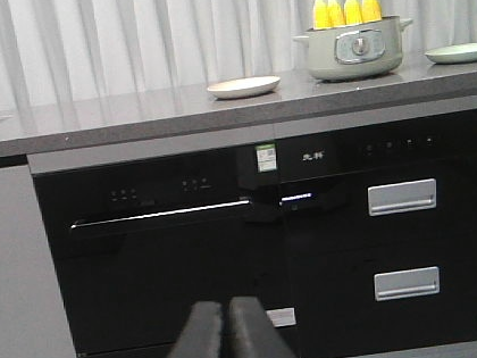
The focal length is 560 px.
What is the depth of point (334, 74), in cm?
140.2
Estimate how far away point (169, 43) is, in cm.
188.8
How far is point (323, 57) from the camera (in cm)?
140.5
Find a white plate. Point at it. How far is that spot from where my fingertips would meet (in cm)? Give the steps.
Where the fingertips would meet: at (221, 338), depth ≈ 12.0 cm
White plate: at (237, 90), depth ≈ 138.8 cm
Forward = object depth − fingertip depth = 138.8 − 12.0 = 126.8 cm
Right of the fingertips ≈ 4.4 cm
Down from the fingertips ≈ -29.8 cm
Straight-line distance = √(forward² + right² + down²) = √(126.8² + 4.4² + (-29.8)²) = 130.3 cm
